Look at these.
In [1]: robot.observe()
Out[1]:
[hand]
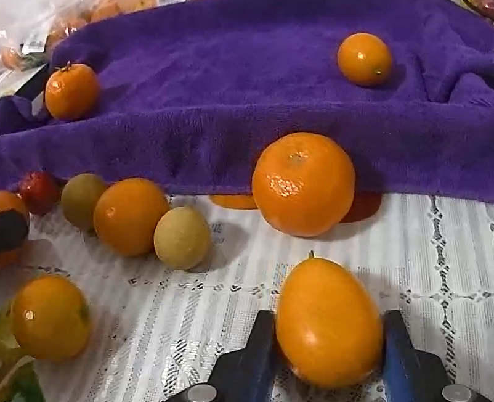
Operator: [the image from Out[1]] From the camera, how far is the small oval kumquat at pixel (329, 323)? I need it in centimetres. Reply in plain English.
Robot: It's roughly 9.7 centimetres from the lens.
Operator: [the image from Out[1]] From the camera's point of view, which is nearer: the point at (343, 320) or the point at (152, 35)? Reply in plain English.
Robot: I'd say the point at (343, 320).
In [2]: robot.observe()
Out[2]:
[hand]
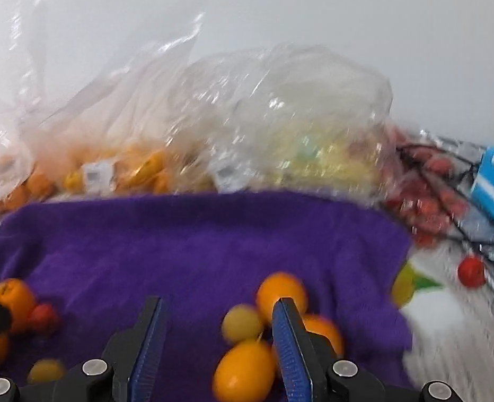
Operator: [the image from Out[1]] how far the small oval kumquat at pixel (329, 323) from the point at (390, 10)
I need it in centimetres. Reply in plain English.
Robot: It comes to 27.1 centimetres.
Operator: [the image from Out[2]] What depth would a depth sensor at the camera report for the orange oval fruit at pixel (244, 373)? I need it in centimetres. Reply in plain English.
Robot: Approximately 15.3 centimetres.
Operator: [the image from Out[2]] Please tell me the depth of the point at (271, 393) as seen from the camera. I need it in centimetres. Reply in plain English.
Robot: Maybe 16.2 centimetres.
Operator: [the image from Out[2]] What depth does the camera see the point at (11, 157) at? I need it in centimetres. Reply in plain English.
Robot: Roughly 27.3 centimetres.
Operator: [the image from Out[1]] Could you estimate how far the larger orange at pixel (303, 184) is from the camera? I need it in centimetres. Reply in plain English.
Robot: Roughly 13.5 centimetres from the viewpoint.
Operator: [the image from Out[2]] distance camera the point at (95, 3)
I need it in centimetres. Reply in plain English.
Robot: Somewhere near 26.9 centimetres.
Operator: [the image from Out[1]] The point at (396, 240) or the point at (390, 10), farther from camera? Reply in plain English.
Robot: The point at (390, 10) is farther.
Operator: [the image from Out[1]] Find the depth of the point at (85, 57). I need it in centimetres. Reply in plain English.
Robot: 31.7 centimetres, roughly.
